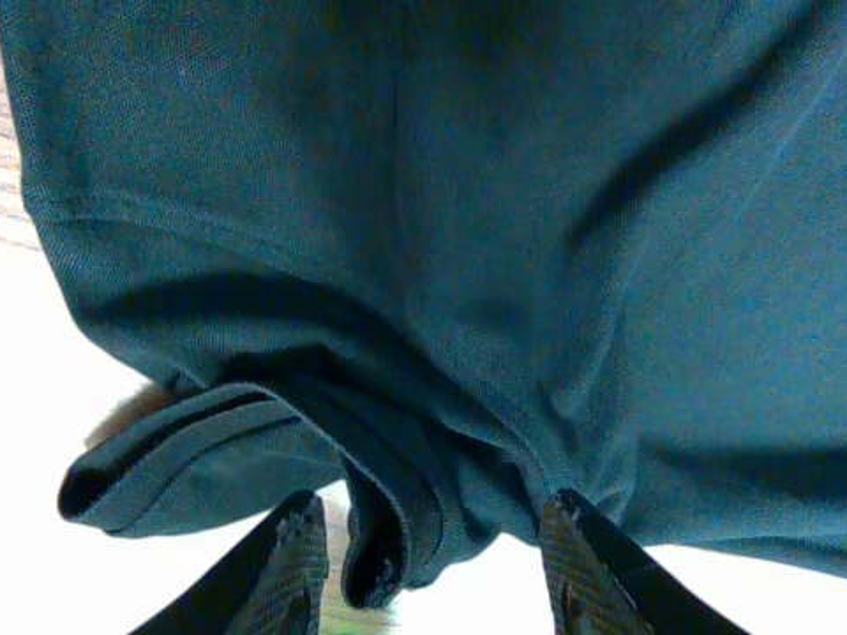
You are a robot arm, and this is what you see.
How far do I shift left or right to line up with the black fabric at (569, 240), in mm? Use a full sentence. The off-center distance of the black fabric at (569, 240) from the gripper centerline is 39 millimeters to the right.
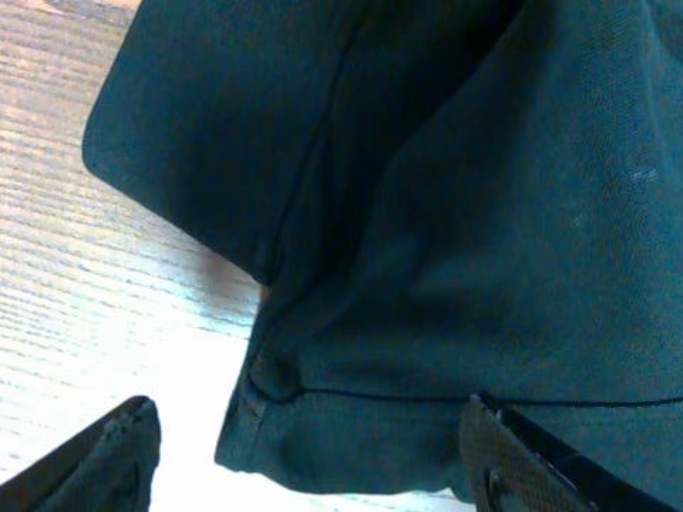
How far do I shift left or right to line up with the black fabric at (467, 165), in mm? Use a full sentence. The off-center distance of the black fabric at (467, 165) from the gripper centerline is 48 millimeters to the right.
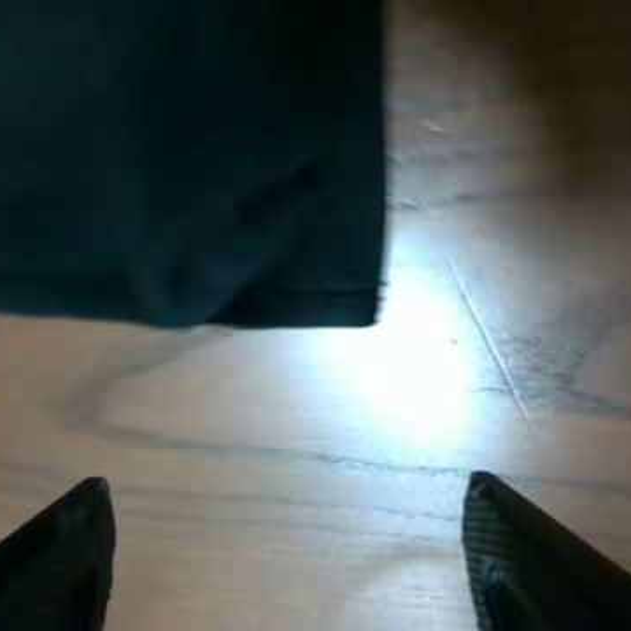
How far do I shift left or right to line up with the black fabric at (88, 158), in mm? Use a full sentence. The off-center distance of the black fabric at (88, 158) from the gripper centerline is 48 millimeters to the left.
